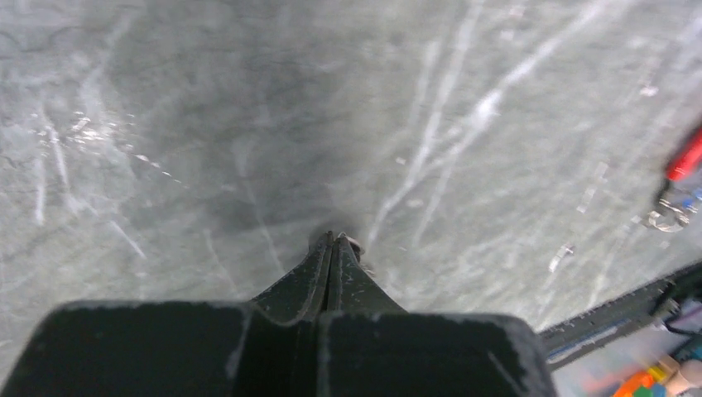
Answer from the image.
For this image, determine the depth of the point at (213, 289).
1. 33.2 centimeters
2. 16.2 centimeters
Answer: 2. 16.2 centimeters
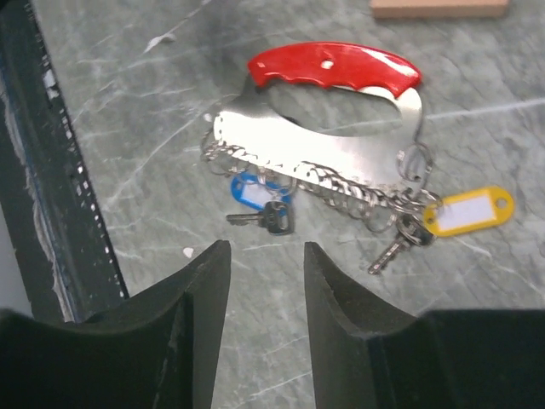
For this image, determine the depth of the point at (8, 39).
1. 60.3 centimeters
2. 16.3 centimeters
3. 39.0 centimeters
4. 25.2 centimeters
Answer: 3. 39.0 centimeters
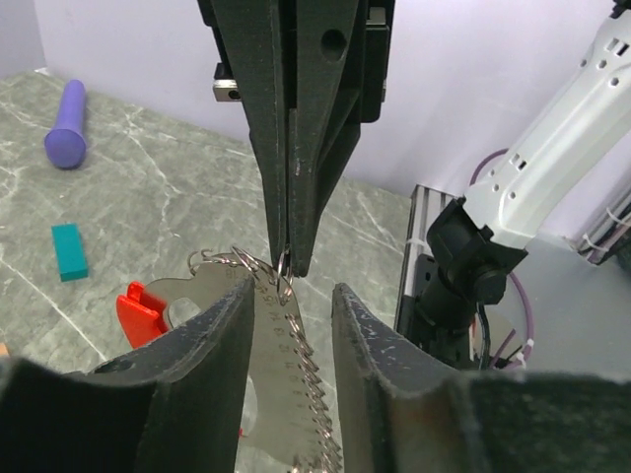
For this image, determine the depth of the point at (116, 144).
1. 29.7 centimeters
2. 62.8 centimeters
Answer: 2. 62.8 centimeters
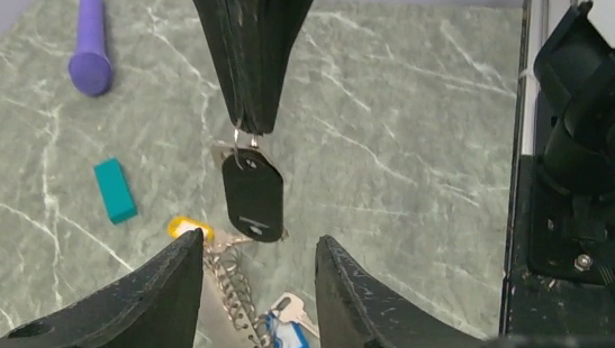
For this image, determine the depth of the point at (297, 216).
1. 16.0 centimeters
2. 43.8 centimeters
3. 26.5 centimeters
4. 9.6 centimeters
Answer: 2. 43.8 centimeters
